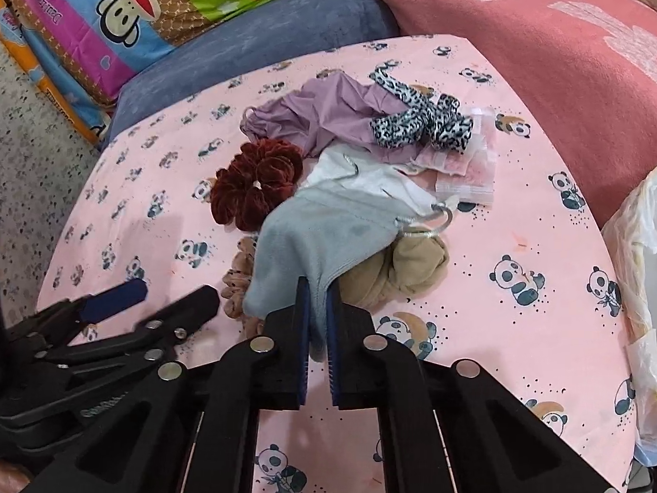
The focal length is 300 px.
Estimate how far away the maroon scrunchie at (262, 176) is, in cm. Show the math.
Actual size ≈ 8.4 cm
Opposite edges: (217, 222), (291, 144)
Apparent size = √((291 − 217)² + (222 − 144)²) = 108 px
Distance from the camera = focal length × actual size ÷ apparent size = 300 × 8.4 ÷ 108 = 23.3 cm
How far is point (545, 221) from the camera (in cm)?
15.6
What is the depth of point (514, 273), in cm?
14.7
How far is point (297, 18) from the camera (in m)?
0.565
